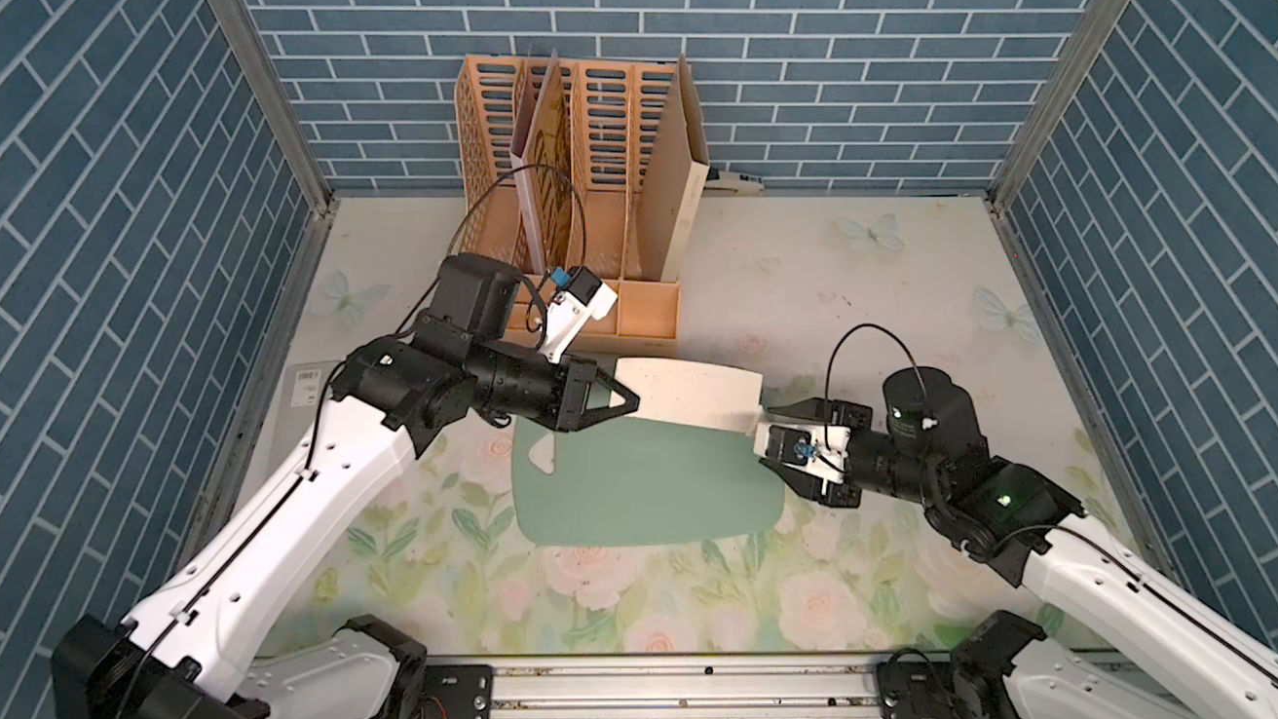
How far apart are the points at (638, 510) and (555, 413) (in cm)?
33.4
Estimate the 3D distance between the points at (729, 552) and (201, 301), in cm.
74.2
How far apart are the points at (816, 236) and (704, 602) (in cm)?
60.6
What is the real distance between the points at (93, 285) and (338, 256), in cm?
42.0
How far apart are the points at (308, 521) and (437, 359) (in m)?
0.159
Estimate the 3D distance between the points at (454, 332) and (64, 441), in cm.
46.5
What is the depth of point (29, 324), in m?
0.665
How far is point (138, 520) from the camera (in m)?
0.820
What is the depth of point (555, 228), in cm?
104.2
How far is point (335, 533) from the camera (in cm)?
47.6
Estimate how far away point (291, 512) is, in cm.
45.0
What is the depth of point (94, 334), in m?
0.746
